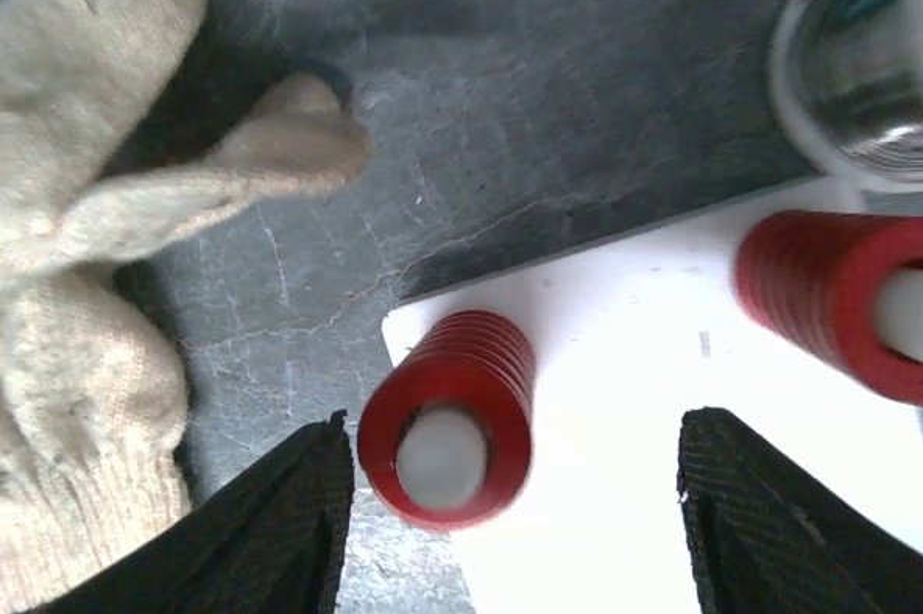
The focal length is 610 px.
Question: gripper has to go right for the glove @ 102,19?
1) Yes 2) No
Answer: 2) No

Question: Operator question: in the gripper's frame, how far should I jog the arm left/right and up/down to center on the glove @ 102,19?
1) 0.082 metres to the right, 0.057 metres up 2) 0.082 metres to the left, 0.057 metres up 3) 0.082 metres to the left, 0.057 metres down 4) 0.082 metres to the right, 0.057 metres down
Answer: 2) 0.082 metres to the left, 0.057 metres up

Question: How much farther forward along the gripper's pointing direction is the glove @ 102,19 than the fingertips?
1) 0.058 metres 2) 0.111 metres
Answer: 1) 0.058 metres

